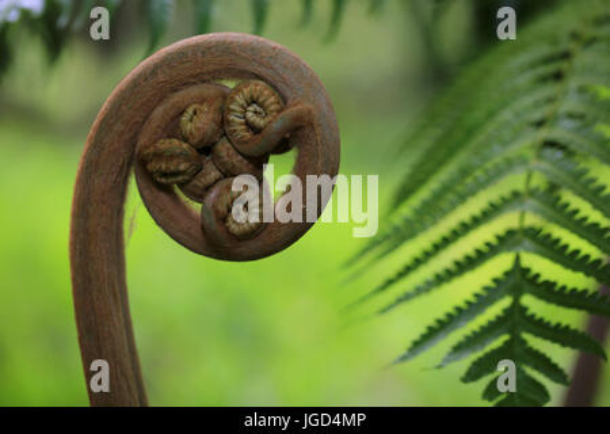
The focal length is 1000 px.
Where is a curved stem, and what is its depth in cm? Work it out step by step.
Position in the image: (166, 202)
Endpoints: (90, 398), (260, 40)
Size in the image = √((260 - 90)² + (398 - 40)²) = 396 px
Actual size ≈ 11.2 cm
Depth = focal length × actual size / size in the image = 1000 × 11.2 / 396 = 28.3 cm
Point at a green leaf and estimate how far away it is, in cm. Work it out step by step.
Position in the image: (461, 267)
Endpoints: (378, 312), (519, 235)
Size in the image = √((519 - 378)² + (312 - 235)²) = 161 px
Actual size ≈ 5.3 cm
Depth = focal length × actual size / size in the image = 1000 × 5.3 / 161 = 32.9 cm
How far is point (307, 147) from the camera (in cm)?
28.1
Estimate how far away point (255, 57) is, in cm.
27.7
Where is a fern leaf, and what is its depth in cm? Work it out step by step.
Position in the image: (437, 208)
Endpoints: (346, 265), (522, 156)
Size in the image = √((522 - 346)² + (265 - 156)²) = 207 px
Actual size ≈ 7.5 cm
Depth = focal length × actual size / size in the image = 1000 × 7.5 / 207 = 36.2 cm
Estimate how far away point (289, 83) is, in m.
0.277
